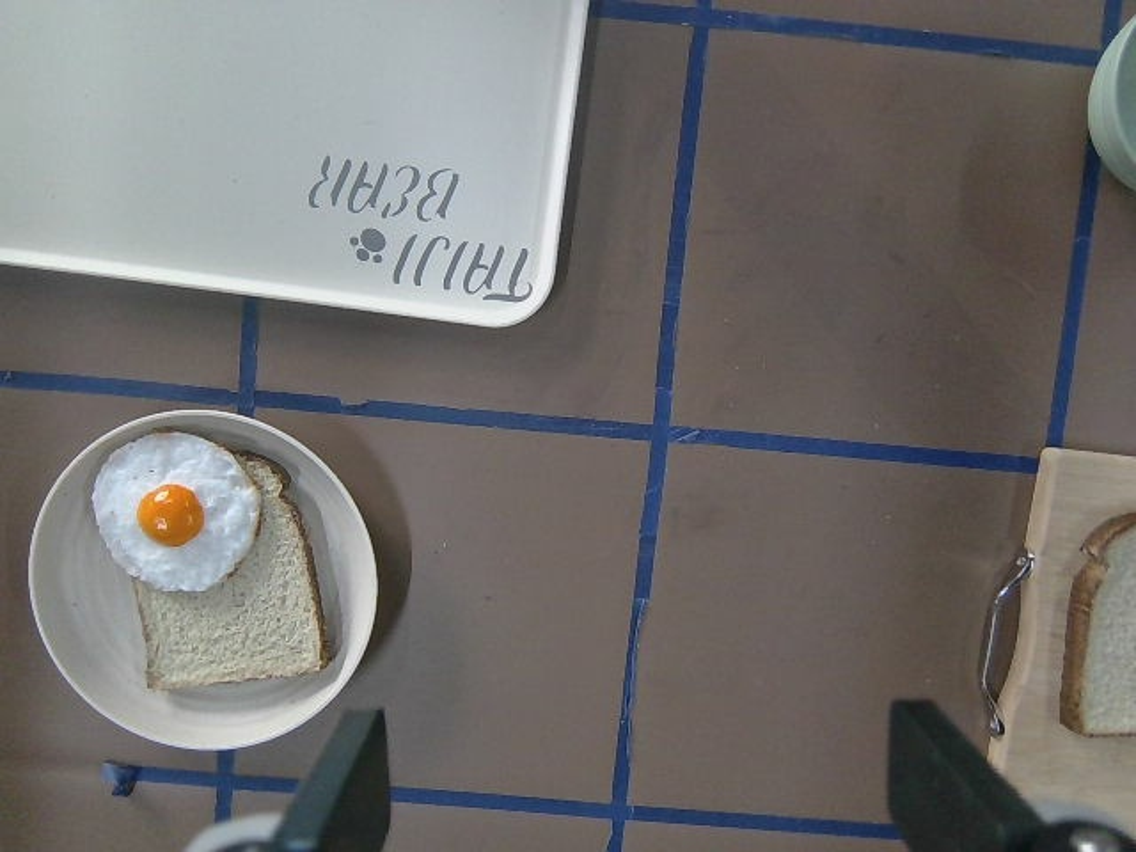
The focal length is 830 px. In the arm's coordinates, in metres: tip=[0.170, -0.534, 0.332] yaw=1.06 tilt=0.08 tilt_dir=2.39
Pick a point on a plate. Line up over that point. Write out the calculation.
Plate: pixel (89, 622)
Where the gripper would land: (584, 502)
Gap right in the image: about -0.292 m
Gap up in the image: about -0.062 m
Image right, in the arm's axes = (cos(yaw), sin(yaw)) = (cos(1.06), sin(1.06)) = (0.489, 0.872)
Image up, in the arm's axes = (-sin(yaw), cos(yaw)) = (-0.872, 0.489)
Move = gap right * image right + gap up * image up = -0.292 * (0.489, 0.872) + (-0.062) * (-0.872, 0.489) = (-0.089, -0.285) m
Target = tip + move = (0.170, -0.534) + (-0.089, -0.285) = (0.081, -0.819) m
Distance to move = sqrt((-0.089)^2 + (-0.285)^2) = 0.299 m
Lined up before the move (within 0.02 m)? 0.299 >= 0.02, so no
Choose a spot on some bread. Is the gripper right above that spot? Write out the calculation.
Bread: pixel (1097, 675)
Where the gripper would land: (584, 502)
Gap right in the image: about 0.299 m
Gap up in the image: about -0.108 m
Image right, in the arm's axes = (cos(yaw), sin(yaw)) = (cos(1.06), sin(1.06)) = (0.489, 0.872)
Image up, in the arm's axes = (-sin(yaw), cos(yaw)) = (-0.872, 0.489)
Move = gap right * image right + gap up * image up = 0.299 * (0.489, 0.872) + (-0.108) * (-0.872, 0.489) = (0.240, 0.208) m
Target = tip + move = (0.170, -0.534) + (0.240, 0.208) = (0.410, -0.326) m
Distance to move = sqrt(0.240^2 + 0.208^2) = 0.318 m
Lined up (within 0.02 m)? 0.318 >= 0.02, so no
